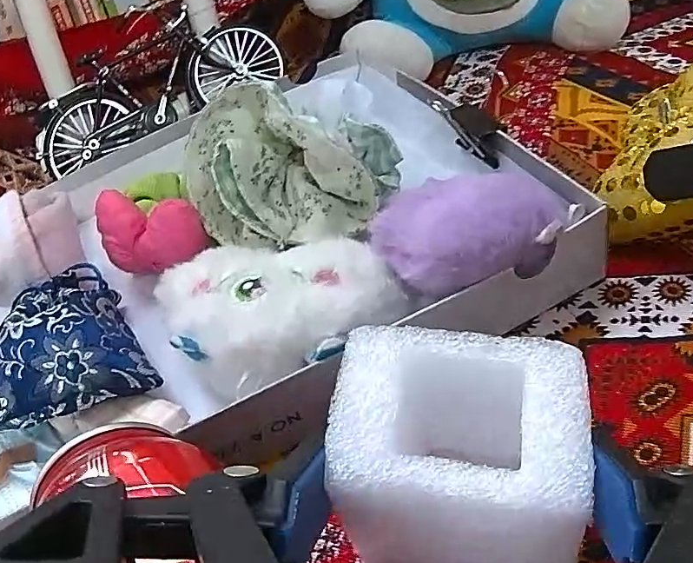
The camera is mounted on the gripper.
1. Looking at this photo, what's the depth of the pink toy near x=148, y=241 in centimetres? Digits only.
27.3
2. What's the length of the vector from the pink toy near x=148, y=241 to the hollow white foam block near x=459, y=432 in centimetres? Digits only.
18.3
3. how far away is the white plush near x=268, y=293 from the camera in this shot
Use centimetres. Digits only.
21.0
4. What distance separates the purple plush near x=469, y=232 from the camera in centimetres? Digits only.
21.3
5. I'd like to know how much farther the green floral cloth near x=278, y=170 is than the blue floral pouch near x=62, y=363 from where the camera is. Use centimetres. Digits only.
3.9
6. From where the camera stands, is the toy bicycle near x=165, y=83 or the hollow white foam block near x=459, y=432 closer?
hollow white foam block
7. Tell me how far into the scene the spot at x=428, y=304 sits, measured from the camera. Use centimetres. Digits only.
21.1
